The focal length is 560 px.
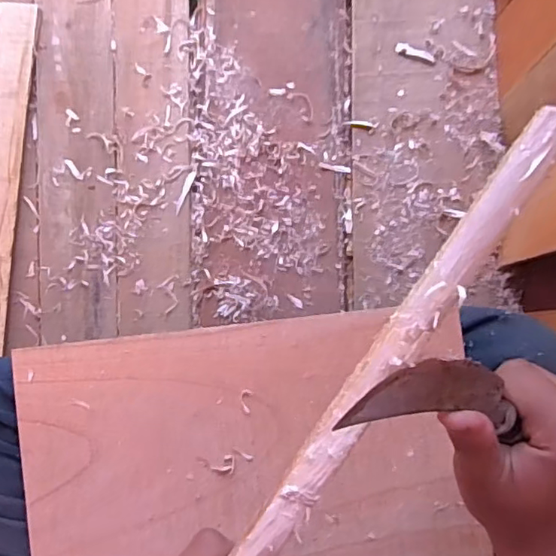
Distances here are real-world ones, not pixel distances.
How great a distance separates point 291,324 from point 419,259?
0.273m

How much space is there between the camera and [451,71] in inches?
26.40

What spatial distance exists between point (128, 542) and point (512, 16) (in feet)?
2.037

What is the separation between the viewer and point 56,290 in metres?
0.628

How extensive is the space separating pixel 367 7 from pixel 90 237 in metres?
0.401

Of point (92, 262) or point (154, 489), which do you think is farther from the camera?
point (92, 262)

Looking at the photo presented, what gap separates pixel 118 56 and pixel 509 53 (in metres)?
0.421

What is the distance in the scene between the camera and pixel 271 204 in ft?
2.135

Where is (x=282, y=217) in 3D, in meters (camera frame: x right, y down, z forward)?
(0.002, -0.065, 0.650)

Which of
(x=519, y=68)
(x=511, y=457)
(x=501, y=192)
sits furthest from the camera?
(x=519, y=68)

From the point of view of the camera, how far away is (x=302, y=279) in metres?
0.645

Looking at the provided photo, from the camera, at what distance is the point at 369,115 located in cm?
66.3

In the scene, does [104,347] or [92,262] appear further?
[92,262]

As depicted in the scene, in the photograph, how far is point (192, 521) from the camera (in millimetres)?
382

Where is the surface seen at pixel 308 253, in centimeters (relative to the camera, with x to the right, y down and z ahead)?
(3.1, -2.4, 64.8)

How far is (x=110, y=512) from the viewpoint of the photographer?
37.5 cm

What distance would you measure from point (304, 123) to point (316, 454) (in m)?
0.496

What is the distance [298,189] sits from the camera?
2.144 feet

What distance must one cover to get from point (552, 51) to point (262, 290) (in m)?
0.344

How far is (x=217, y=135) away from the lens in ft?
2.151

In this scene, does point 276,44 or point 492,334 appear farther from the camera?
point 276,44

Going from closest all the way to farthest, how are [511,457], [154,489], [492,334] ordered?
[511,457], [154,489], [492,334]

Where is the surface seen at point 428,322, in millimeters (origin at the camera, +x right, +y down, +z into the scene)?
(55, 18, 218)
